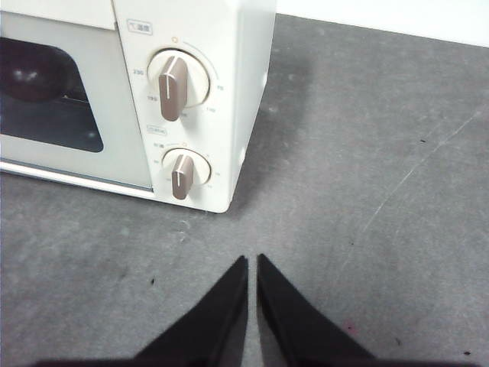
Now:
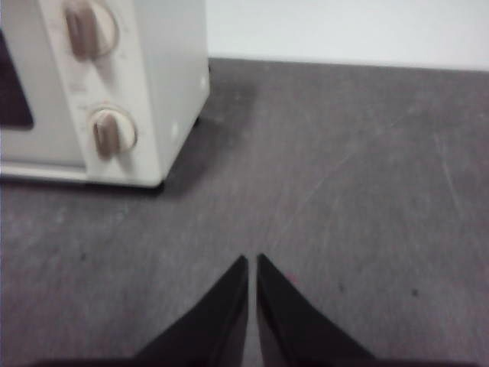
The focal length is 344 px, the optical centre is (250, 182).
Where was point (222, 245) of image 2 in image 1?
hidden
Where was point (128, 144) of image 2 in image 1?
[202, 181]
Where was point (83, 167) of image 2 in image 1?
[150, 189]
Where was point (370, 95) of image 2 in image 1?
[435, 85]
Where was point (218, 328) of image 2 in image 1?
on the gripper
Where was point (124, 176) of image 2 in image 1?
[191, 202]
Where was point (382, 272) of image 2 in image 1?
[438, 327]
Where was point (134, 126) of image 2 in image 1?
[210, 167]
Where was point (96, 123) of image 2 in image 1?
[176, 170]
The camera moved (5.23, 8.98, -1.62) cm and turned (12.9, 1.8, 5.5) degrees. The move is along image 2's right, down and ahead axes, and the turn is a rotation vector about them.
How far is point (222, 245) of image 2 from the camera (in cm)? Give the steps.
Match in image 1: hidden, so can't triangulate
Estimated depth ≈ 27.8 cm
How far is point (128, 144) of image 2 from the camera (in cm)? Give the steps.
Match in image 1: (202, 181)
Lens distortion: small
Without the rotation = (202, 181) rotated by (-12.9, -1.8, -5.5) degrees = (193, 265)
Parallax in y = 265 - 144 = 121 px
Pixels from centre = 265 - 182 = 83 px
Depth = (focal length × move down - pixels from centre × move ahead) / parallax = (344 × 8.98 - 83 × (-1.62)) / 121 = (3089.12 - (-134.46)) / 121 = 3223.58 / 121 = 26.6 cm
